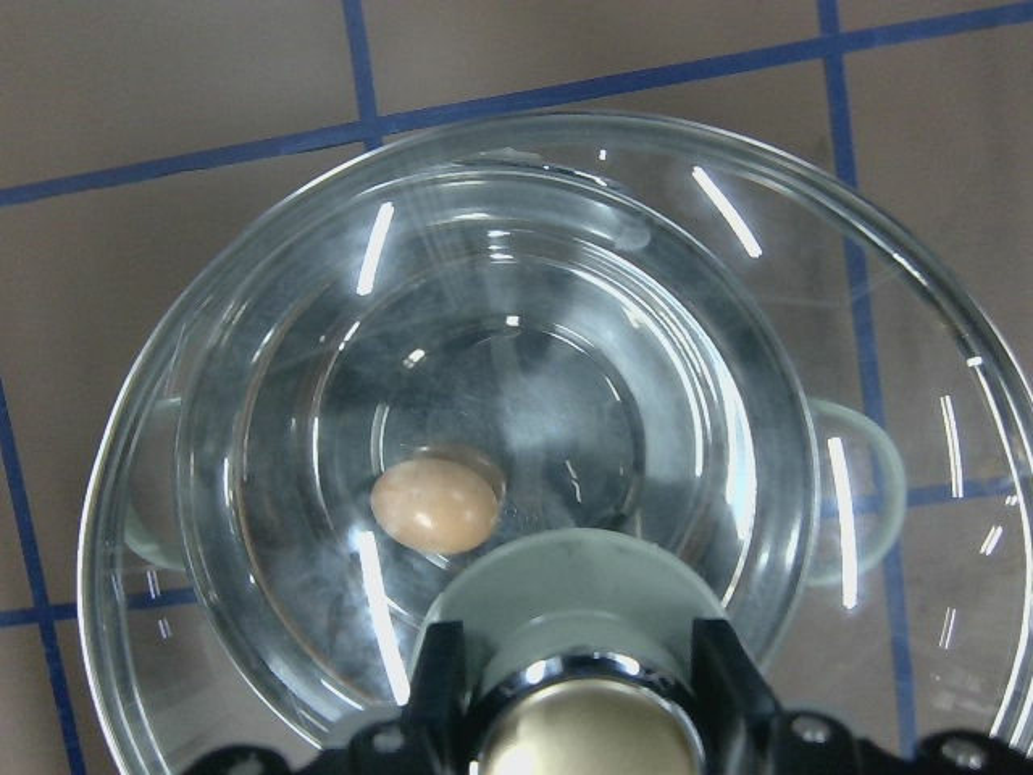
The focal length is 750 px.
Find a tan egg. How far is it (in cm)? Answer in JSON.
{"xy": [431, 504], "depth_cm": 29.3}
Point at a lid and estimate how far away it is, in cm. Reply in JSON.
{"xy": [630, 323], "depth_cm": 27.6}
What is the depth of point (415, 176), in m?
0.21
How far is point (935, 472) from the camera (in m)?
0.41
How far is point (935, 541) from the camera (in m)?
0.41
